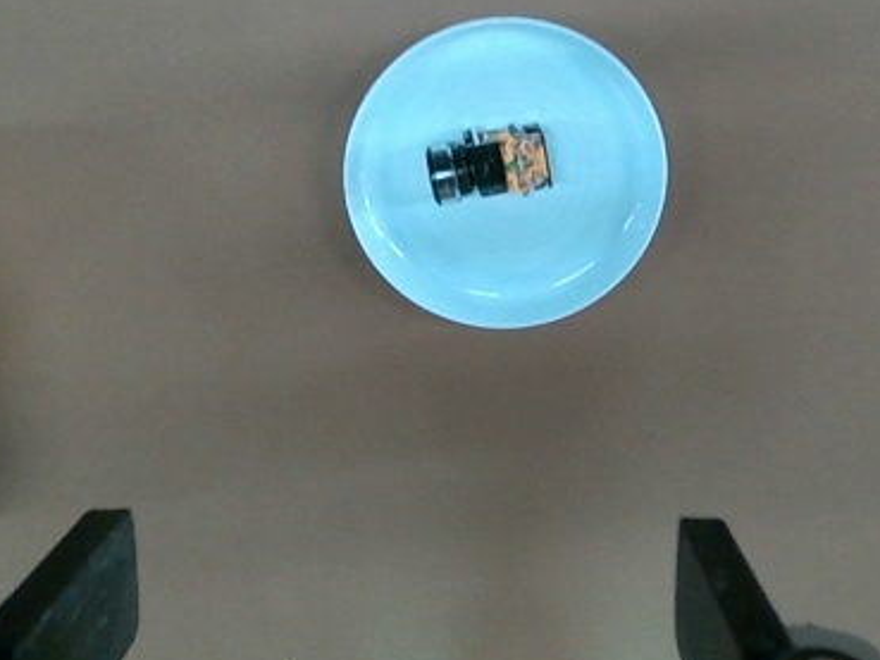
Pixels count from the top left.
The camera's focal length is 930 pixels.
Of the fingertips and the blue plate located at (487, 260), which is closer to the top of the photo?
The blue plate located at (487, 260).
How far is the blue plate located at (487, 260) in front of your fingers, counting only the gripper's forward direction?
0.40 meters.
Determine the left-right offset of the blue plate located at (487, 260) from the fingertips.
Right 0.02 meters.
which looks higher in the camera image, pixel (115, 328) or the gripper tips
Pixel (115, 328).
